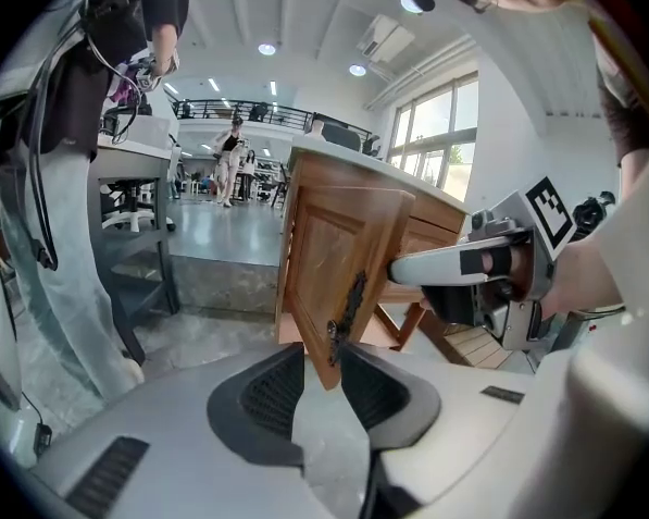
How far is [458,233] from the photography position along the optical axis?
0.495 meters

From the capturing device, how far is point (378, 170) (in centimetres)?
33.8

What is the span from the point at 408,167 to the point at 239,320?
5.323 m

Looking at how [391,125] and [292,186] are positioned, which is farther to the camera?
[391,125]

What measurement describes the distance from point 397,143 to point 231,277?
6.231 meters

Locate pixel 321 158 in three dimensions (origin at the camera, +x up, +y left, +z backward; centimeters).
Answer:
(21.3, 0.6, -31.4)

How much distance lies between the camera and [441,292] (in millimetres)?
150

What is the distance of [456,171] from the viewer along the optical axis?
273.7 centimetres

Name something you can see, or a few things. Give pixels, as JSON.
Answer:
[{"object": "dark handle", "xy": [346, 311]}]

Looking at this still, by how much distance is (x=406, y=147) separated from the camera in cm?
414.6

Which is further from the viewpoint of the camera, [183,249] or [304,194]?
[183,249]

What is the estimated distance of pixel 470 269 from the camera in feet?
0.343

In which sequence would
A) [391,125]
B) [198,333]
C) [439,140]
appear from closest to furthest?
[198,333], [439,140], [391,125]

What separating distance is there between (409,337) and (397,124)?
671.4cm

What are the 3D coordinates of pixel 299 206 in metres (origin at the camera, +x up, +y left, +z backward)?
(0.128, 0.059, -0.379)

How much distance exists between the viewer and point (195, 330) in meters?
0.627

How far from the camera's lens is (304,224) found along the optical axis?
1.203ft

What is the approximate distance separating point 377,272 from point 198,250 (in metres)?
0.934
